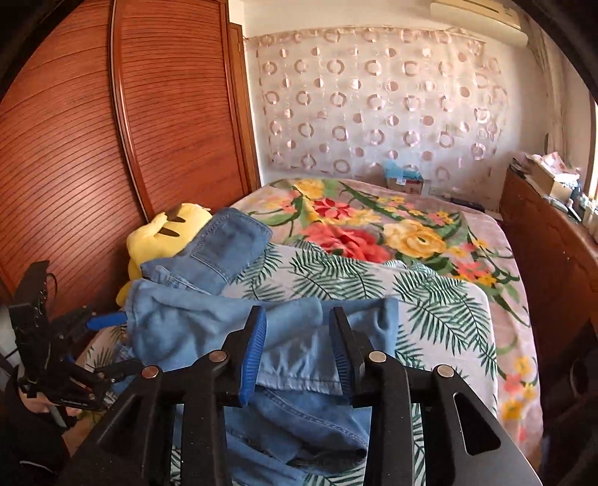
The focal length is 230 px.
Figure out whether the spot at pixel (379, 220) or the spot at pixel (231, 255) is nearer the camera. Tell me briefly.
Looks like the spot at pixel (231, 255).
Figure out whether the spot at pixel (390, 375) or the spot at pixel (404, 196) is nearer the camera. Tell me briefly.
Looks like the spot at pixel (390, 375).
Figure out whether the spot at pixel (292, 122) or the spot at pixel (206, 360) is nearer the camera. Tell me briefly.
Looks like the spot at pixel (206, 360).
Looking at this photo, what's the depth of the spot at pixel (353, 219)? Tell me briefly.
Roughly 118.3 centimeters from the viewpoint.
